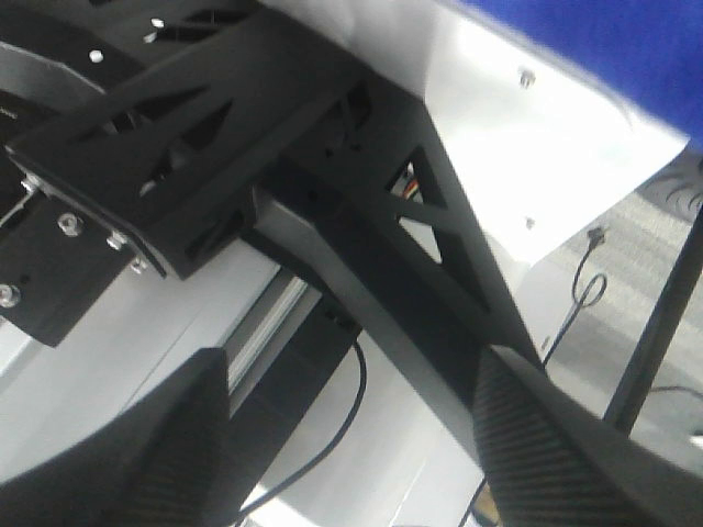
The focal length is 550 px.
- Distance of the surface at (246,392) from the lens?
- 14.8 inches
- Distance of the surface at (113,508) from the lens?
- 2.5 inches
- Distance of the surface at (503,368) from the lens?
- 4.2 inches
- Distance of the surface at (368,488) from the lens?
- 16.4 inches
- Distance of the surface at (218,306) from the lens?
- 15.5 inches
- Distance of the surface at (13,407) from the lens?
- 12.3 inches
